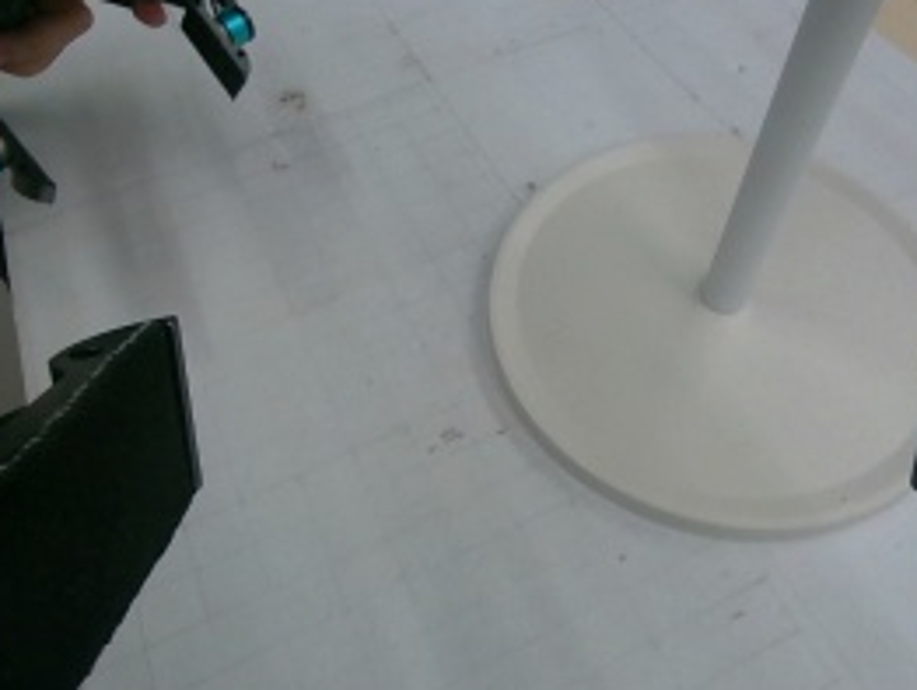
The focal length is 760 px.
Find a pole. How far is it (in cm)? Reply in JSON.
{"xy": [799, 89], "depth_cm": 24.9}
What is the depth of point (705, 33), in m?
0.461
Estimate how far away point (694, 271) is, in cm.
34.7
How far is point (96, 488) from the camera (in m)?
0.073
